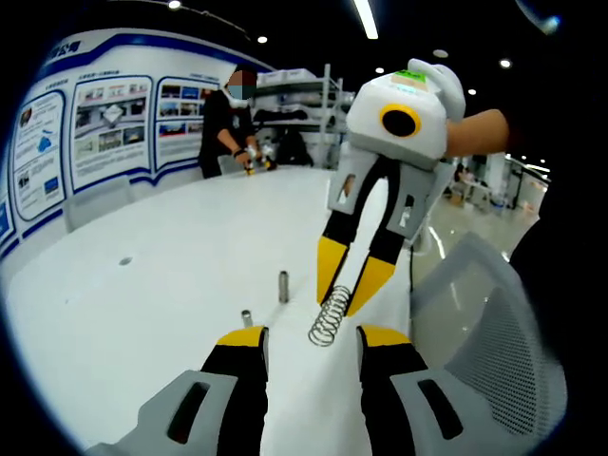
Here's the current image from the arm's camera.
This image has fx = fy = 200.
Question: How far away from the viewer does point (462, 326) sit (centimetres)? Round it.
Answer: about 19 cm

Question: How far away from the viewer does the upright metal pin at (282, 287) sit (centimetres)? Round it.
Answer: about 30 cm

Question: How far away from the viewer does point (444, 215) sit (centimetres)? Round it.
Answer: about 293 cm

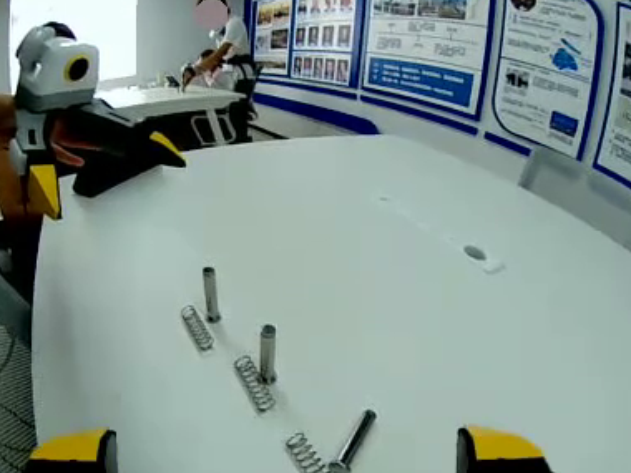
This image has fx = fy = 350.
Question: How far away from the viewer does point (432, 62) sit (centimetres)? Round it.
Answer: about 224 cm

Question: How far away from the viewer does point (296, 102) sit (centimetres)? Round it.
Answer: about 373 cm

Question: How far away from the viewer does point (379, 117) sit (centimetres)? Round it.
Answer: about 283 cm

